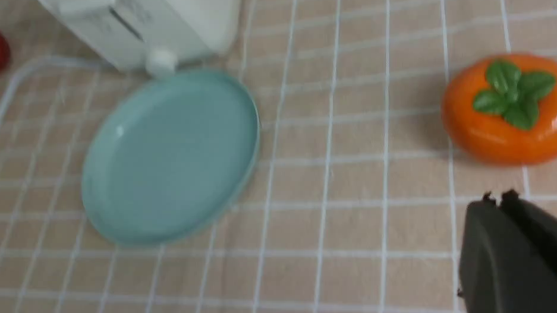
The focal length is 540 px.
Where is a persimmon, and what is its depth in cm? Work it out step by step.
Pixel: (513, 108)
Edges: (515, 54), (515, 164)
Size in pixels = 164 − 54 = 110 px
Physical size ≈ 7.3 cm
Distance from the camera = focal length × physical size ÷ size in pixels = 540 × 7.3 ÷ 110 = 35.8 cm
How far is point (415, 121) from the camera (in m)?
0.428
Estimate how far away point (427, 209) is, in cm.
38.9
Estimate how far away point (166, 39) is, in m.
0.503
